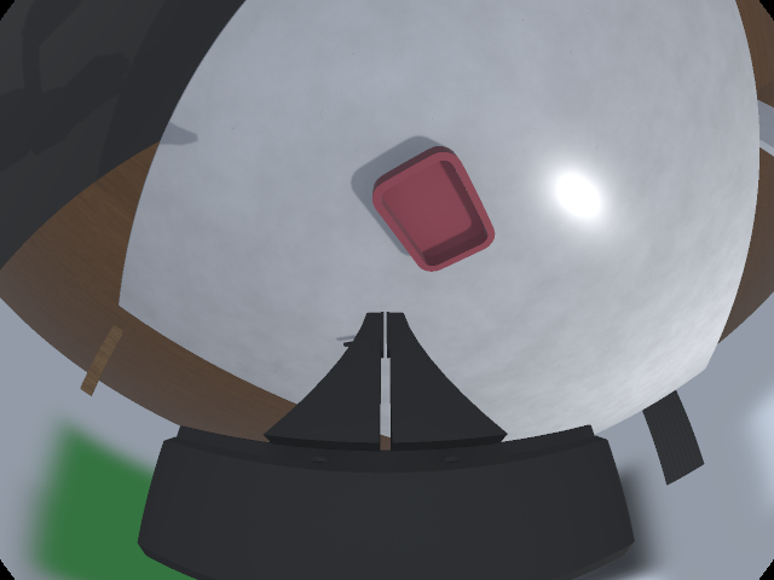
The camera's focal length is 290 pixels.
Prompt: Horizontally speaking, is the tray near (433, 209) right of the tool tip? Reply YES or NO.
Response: YES

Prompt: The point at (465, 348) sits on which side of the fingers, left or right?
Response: right

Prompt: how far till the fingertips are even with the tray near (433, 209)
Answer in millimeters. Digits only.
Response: 127

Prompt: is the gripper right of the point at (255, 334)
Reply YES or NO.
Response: YES

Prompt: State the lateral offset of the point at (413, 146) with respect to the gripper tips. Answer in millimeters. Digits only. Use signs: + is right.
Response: 20

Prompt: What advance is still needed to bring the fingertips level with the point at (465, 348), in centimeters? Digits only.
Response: 13.9

